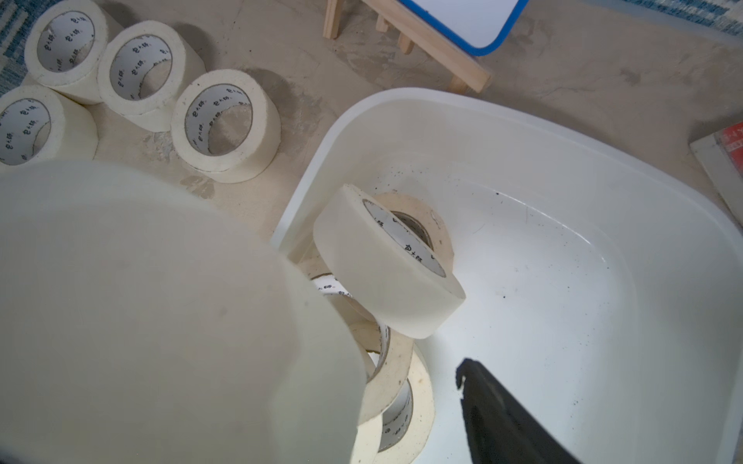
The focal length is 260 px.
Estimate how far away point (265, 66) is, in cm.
34.4
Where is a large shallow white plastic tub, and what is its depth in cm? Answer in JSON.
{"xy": [600, 258], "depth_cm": 26.5}
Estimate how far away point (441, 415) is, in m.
0.263
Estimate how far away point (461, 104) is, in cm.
21.4
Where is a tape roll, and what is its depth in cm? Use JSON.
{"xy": [148, 44], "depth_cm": 33.0}
